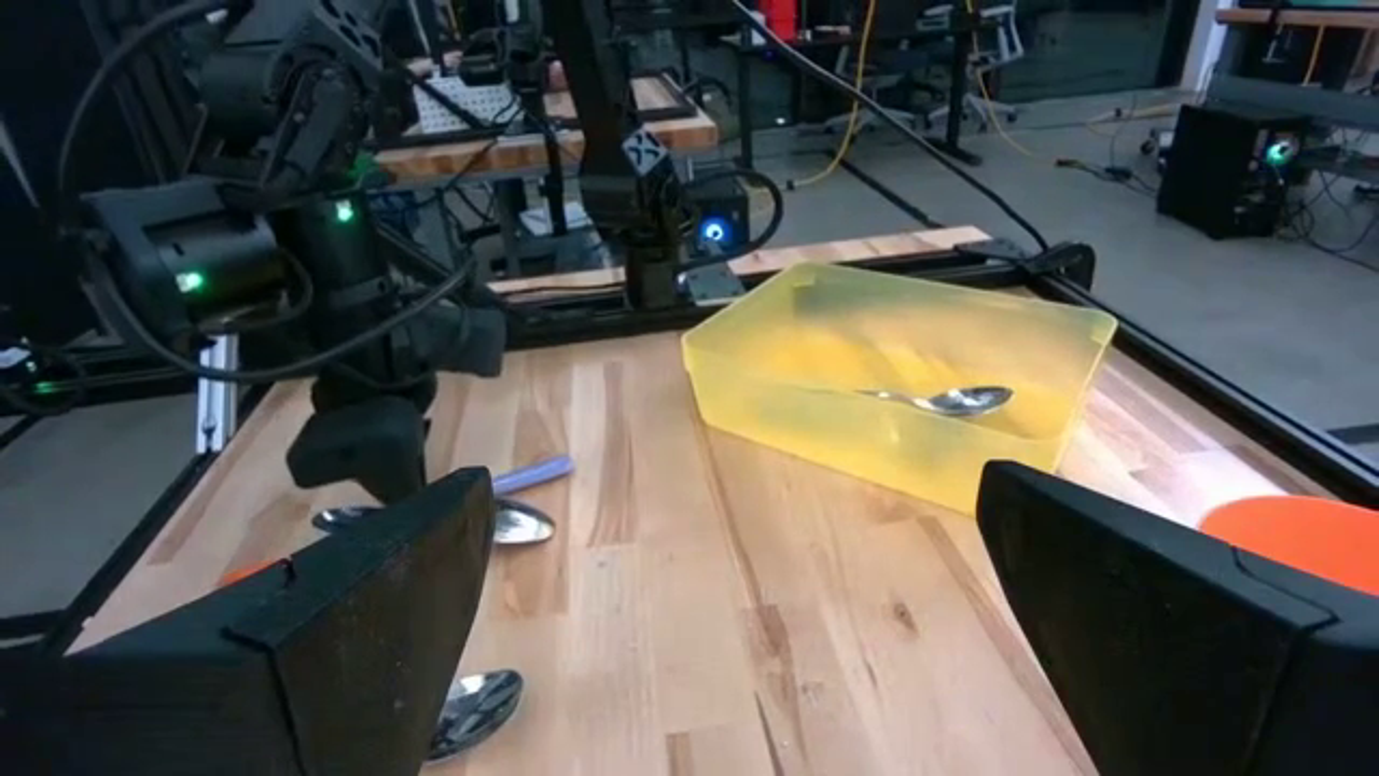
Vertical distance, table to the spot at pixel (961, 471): 3.1 centimetres.
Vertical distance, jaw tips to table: 21.9 centimetres.
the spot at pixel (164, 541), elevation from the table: 0.0 centimetres.
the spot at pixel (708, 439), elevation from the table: 0.0 centimetres.
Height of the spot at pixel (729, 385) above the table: 4.2 centimetres.
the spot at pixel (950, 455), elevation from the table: 4.0 centimetres.
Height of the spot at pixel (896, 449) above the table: 3.2 centimetres.
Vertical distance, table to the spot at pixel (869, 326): 1.7 centimetres.
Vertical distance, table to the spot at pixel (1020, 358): 2.4 centimetres.
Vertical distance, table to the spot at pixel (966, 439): 5.5 centimetres.
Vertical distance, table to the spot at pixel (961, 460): 3.9 centimetres.
